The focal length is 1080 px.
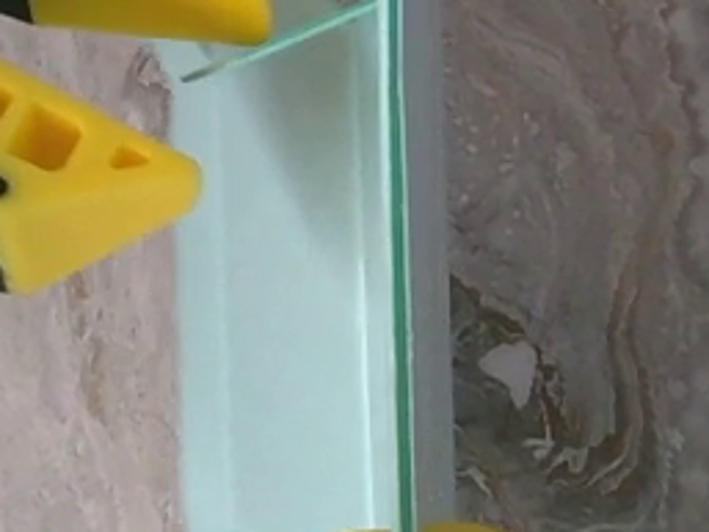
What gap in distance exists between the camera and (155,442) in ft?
1.354

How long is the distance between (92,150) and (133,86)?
0.295m

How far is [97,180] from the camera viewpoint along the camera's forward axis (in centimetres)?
18.4

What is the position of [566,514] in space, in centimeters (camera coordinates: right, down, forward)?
(6.6, 7.7, 34.0)

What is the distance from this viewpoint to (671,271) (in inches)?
13.64

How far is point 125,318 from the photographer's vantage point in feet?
1.428

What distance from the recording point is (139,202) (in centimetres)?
19.2

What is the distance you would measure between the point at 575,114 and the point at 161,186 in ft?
0.723

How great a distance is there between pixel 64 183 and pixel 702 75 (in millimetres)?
250

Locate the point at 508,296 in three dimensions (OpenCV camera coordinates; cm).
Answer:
(5.3, 1.0, 36.8)

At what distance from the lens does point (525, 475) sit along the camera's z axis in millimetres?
349

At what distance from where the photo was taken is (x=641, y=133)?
0.364 m

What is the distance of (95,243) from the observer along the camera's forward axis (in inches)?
7.72

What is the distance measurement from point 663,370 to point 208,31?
0.191 m

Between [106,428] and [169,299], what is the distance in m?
0.055

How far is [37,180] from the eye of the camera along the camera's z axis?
18.0cm

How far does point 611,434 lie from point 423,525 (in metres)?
0.270

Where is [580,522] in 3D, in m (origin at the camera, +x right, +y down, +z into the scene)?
(0.070, 0.079, 0.337)
